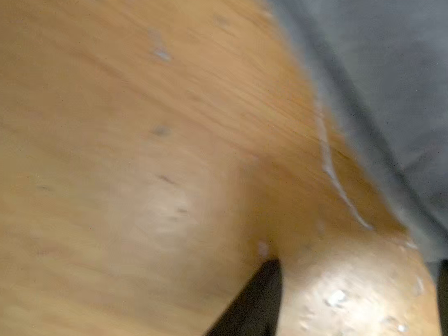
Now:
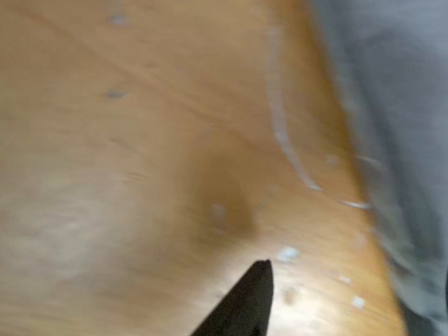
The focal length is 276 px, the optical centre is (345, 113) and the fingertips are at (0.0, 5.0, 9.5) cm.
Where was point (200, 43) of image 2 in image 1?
[242, 72]
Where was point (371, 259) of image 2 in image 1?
[429, 305]
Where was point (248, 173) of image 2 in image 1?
[293, 209]
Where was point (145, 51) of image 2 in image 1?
[187, 86]
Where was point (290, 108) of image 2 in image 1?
[337, 140]
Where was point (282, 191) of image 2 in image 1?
[330, 229]
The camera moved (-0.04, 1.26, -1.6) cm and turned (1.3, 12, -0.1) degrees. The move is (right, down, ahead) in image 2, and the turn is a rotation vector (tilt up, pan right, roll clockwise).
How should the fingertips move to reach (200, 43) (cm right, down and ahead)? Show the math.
In image 1: (242, 72)
Lens distortion: small
Without the rotation = (242, 72) rotated by (-1.3, -12, 0.1) degrees = (170, 74)
Disparity in y = 74 − 43 = 31 px
Pixels from centre = 74 − 113 = -39 px
Depth = (focal length × move down − pixels from centre × move ahead) ÷ disparity = (276 × 1.26 − (-39) × (-1.6)) ÷ 31 = (347.76 − 62.4) ÷ 31 = 285.36 ÷ 31 = 9.2 cm
Right of the camera = (x − centre x) × depth ÷ focal length = (200 − 345) × 9.2 ÷ 276 = -4.8 cm
Down from the camera = (y − centre y) × depth ÷ focal length = (43 − 113) × 9.2 ÷ 276 = -2.3 cm
From the fingertips = (right, down, depth) − fingertips = (-4.8, -2.3, 9.2) − (0.0, 5.0, 9.5) = (-4.8, -7.3, -0.3) cm
Would the fingertips close on that exact spot? no
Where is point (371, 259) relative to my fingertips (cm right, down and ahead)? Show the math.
In image 1: (429, 305)
Lens distortion: small
Without the rotation = (429, 305) rotated by (-1.3, -12, 0.1) degrees = (369, 307)
Disparity in y = 307 − 259 = 48 px
Pixels from centre = 307 − 113 = 194 px
Depth = (focal length × move down − pixels from centre × move ahead) ÷ disparity = (276 × 1.26 − 194 × (-1.6)) ÷ 48 = (347.76 − (-310.4)) ÷ 48 = 658.16 ÷ 48 = 13.7 cm
Right of the camera ≈ 1.3 cm
Down from the camera ≈ 6.8 cm
From the fingertips = (right, down, depth) − fingertips = (1.3, 6.8, 13.7) − (0.0, 5.0, 9.5) = (1.3, 1.8, 4.2) cm
Would the fingertips close on that exact spot? no
